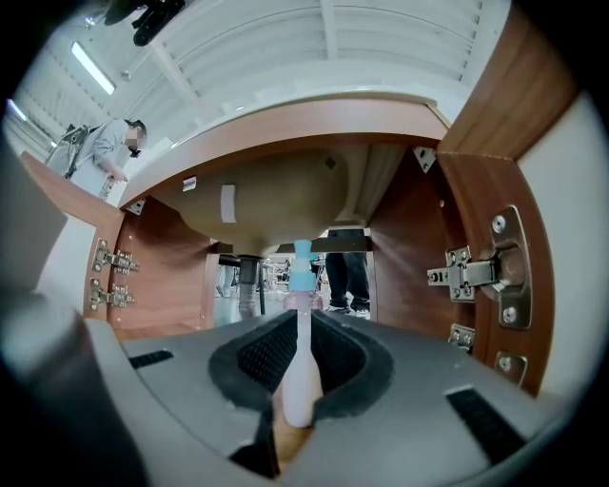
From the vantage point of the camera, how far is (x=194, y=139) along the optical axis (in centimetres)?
13.6

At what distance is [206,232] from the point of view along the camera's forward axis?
10.91 inches

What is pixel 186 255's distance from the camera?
0.384 meters

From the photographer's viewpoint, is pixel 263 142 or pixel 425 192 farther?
pixel 425 192

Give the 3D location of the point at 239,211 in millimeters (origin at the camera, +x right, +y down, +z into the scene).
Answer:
(-104, -47, 216)

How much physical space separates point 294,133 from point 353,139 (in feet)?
0.153

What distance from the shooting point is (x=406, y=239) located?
19.3cm

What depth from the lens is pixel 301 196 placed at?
0.205 m

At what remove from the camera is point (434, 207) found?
4.86 inches

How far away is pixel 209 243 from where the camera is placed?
1.618 ft

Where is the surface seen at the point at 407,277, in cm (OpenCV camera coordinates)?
(15.7, 5.5, 18.8)

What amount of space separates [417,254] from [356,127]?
170mm

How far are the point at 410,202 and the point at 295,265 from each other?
18.3 centimetres

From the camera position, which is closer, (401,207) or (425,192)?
(425,192)

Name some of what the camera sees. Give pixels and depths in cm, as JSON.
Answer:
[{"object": "bottle", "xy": [303, 262], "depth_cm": 14.7}]

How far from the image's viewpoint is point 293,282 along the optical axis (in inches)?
5.63

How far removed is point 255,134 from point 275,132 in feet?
0.067
